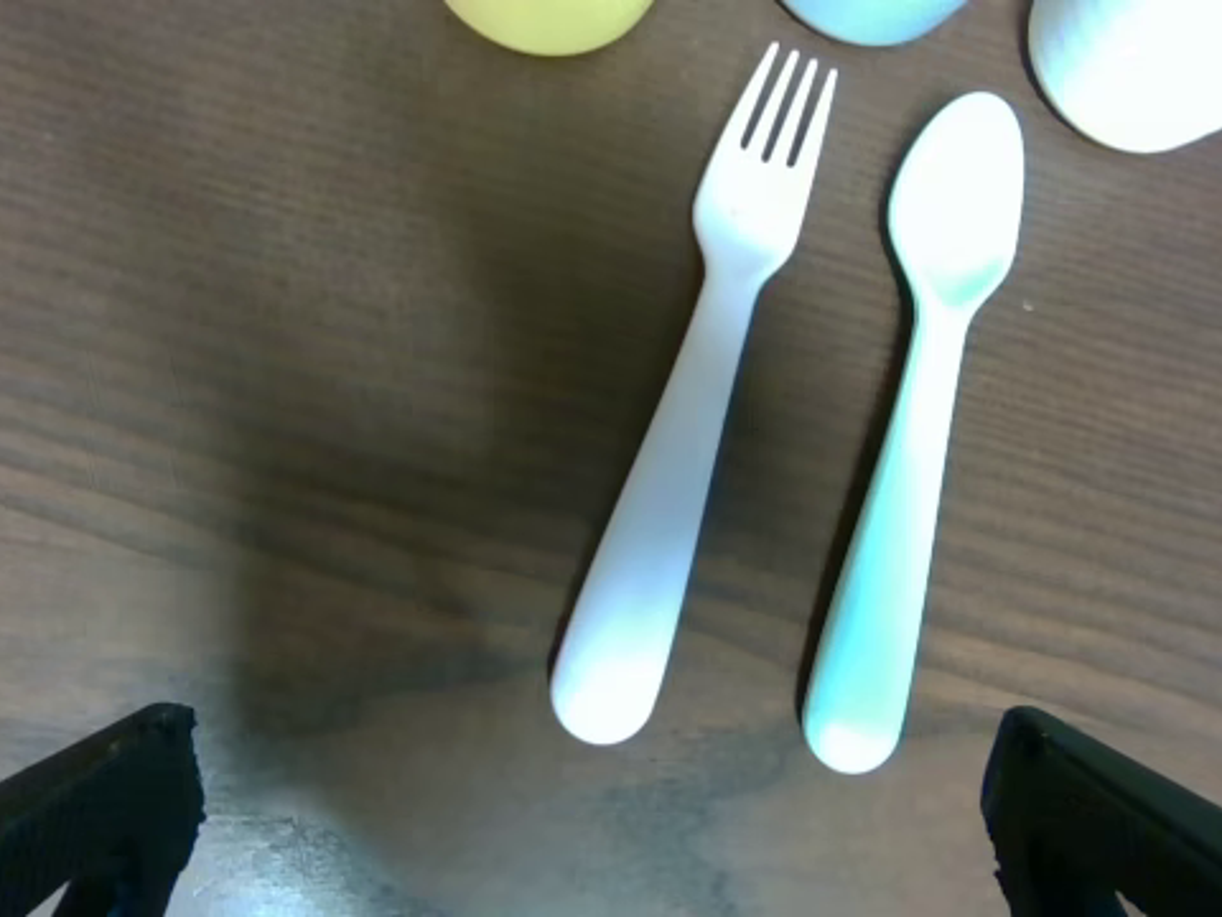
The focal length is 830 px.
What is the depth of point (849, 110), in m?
0.205
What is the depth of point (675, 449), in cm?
17.7
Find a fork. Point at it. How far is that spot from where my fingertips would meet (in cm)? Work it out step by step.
Where the fingertips would meet: pixel (573, 752), depth ≈ 9.5 cm
Fork: pixel (754, 187), depth ≈ 19.2 cm
Forward = object depth - fingertip depth = 19.2 - 9.5 = 9.7 cm
Right of the fingertips ≈ 4.1 cm
Down from the fingertips ≈ -9.7 cm
Total distance = √(forward² + right² + down²) = √(9.7² + 4.1² + (-9.7)²) = 14.3 cm
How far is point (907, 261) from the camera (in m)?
0.193
